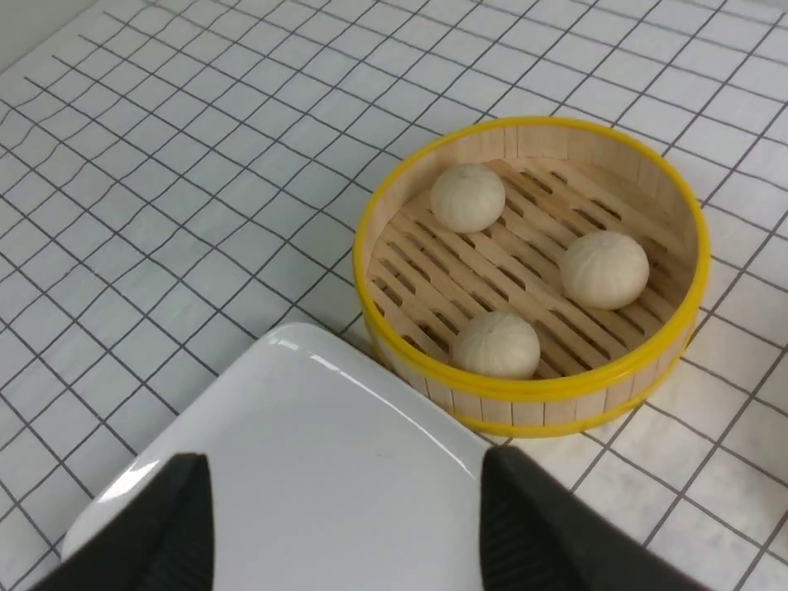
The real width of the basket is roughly 210mm.
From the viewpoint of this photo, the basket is 539mm away.
